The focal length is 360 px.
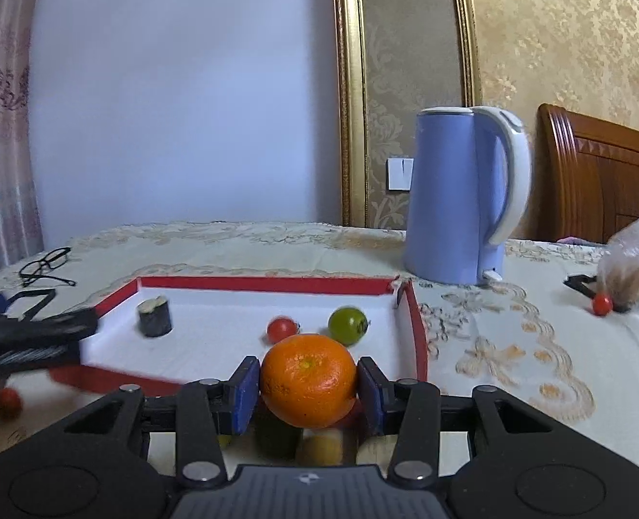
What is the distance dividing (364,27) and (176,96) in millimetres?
627

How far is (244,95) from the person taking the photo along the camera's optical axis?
1.03 metres

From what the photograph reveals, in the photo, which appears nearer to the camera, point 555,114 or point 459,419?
point 459,419

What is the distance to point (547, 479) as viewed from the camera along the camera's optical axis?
1.78 inches

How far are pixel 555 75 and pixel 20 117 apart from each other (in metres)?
1.99

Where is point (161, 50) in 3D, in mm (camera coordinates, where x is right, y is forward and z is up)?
(-522, 986, 714)

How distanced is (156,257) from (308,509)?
2.069ft

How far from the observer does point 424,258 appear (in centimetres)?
47.6

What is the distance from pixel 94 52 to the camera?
98.0 centimetres

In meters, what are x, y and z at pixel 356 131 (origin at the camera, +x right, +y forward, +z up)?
(0.103, 0.943, 0.352)

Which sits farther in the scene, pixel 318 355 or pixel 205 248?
pixel 205 248

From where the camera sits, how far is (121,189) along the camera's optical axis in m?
1.12

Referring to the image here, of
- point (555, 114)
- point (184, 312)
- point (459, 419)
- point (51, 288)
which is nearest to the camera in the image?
point (459, 419)

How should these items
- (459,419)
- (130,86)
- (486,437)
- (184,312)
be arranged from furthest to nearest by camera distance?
(130,86)
(184,312)
(459,419)
(486,437)

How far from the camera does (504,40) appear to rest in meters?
0.88

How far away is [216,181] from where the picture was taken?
110.7 centimetres

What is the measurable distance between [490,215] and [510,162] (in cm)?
8.2

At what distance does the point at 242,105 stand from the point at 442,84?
604mm

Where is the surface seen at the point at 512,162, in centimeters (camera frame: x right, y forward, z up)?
(21.9, 35.8, 11.2)

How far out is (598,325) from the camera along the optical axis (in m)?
0.32

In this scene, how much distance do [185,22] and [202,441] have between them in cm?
129.2

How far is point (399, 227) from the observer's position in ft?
3.36

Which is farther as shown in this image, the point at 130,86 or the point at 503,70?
the point at 130,86
